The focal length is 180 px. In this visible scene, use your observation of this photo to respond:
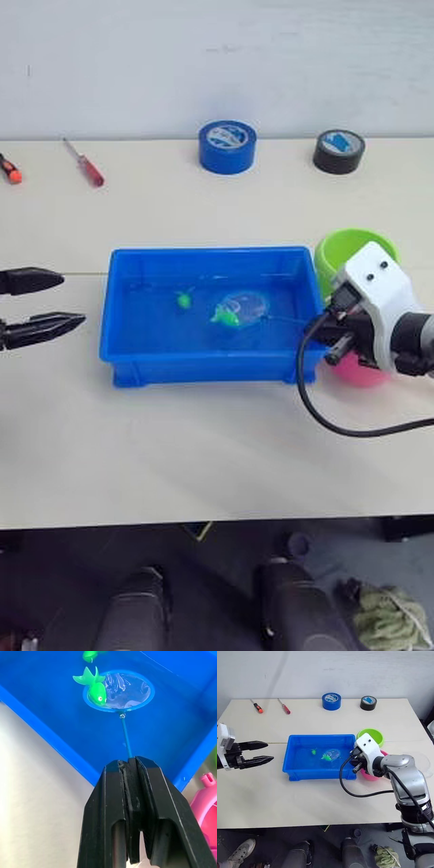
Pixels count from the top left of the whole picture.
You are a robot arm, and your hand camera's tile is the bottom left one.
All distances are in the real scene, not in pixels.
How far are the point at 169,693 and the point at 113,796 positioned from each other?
22.0 cm

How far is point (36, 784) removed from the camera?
212mm

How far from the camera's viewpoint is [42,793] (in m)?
0.208

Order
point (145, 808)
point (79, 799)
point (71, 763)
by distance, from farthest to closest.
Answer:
point (79, 799) → point (71, 763) → point (145, 808)

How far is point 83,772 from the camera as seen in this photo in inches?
5.72

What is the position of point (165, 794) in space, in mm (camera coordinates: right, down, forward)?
(20, 12, 61)

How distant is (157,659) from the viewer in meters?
0.254

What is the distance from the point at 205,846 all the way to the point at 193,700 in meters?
0.223

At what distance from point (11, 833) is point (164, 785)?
192mm

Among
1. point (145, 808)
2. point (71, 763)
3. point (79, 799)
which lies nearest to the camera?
point (145, 808)

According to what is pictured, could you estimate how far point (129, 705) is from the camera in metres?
0.192

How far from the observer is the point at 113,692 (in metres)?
0.198

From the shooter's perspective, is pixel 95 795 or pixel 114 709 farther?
pixel 114 709

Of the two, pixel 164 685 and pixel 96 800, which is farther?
pixel 164 685

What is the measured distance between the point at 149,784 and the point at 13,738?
0.219m

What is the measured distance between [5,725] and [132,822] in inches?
9.35

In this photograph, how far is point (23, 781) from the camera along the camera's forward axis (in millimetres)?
212

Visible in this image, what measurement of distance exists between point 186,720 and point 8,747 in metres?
0.229

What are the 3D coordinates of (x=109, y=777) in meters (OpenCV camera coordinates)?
(0.000, 0.007, 0.071)

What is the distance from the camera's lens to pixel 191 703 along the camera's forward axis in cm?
23.0

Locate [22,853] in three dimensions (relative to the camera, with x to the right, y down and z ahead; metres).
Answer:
(-0.090, 0.098, 0.187)

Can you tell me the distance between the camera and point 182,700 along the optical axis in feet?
0.762
